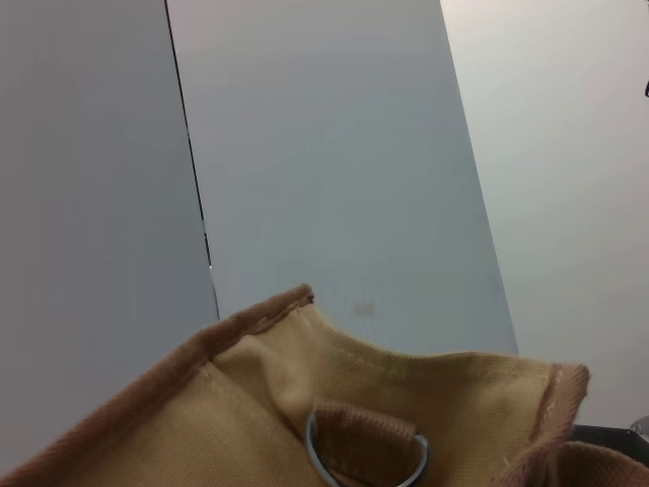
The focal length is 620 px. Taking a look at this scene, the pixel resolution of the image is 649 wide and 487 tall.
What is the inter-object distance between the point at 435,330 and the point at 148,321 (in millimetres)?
391

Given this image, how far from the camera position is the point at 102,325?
0.625 meters

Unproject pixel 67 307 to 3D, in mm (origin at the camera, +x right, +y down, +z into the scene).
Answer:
(-238, 59, 593)

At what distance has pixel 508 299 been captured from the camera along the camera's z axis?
35.48 inches

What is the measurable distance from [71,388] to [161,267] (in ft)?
0.575

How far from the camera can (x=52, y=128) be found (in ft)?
2.036

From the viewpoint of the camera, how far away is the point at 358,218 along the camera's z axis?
0.840 metres

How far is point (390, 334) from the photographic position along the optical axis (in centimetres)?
83.1

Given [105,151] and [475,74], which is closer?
[105,151]

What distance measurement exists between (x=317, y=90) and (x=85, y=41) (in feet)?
0.998

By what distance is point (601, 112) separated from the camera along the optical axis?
0.772 m

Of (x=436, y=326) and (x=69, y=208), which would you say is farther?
(x=436, y=326)

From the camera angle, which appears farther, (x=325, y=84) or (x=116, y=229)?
(x=325, y=84)

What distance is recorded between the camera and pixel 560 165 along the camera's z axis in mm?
822

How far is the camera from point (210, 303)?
76.7cm

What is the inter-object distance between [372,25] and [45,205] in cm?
52.9

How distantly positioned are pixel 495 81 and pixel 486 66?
0.095ft

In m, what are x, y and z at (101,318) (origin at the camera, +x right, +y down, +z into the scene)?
(-0.217, 0.072, 0.625)

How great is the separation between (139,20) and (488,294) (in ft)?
1.938

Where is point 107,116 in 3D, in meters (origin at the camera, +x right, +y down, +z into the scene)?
(-0.231, -0.143, 0.685)

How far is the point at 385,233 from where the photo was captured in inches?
33.47
